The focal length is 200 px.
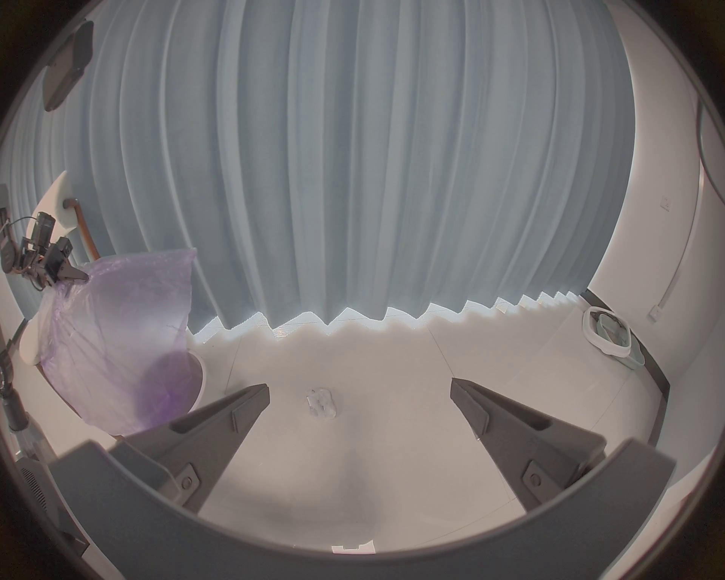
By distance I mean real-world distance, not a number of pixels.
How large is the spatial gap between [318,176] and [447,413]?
731 millimetres

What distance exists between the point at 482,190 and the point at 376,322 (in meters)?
0.62

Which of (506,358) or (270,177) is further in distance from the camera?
(506,358)

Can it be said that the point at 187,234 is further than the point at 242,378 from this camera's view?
No

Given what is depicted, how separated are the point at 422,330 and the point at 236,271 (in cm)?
73.5

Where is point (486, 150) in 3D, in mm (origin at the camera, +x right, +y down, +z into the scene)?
(373, -413, 436)

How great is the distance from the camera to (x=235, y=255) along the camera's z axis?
59.1 centimetres

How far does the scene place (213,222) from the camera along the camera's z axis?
0.49m

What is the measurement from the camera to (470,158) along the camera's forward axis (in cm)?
45.8

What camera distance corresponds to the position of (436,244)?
1.922 ft

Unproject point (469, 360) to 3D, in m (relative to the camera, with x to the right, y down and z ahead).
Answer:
(0.391, 0.250, 0.624)

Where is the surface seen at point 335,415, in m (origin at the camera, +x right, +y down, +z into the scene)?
(-0.071, 0.346, 0.484)

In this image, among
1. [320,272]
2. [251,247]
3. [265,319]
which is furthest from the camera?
[265,319]

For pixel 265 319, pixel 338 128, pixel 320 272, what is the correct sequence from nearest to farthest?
pixel 338 128
pixel 320 272
pixel 265 319

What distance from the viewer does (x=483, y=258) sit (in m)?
0.65

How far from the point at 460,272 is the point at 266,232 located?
0.69 metres

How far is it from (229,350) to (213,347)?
0.08m

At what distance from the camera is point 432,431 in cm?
44.5

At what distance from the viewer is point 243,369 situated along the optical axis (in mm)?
581

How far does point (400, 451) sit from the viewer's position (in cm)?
40.9

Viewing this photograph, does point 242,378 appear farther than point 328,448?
Yes

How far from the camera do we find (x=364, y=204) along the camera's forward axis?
541 mm

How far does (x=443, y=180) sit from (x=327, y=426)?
75.5 centimetres
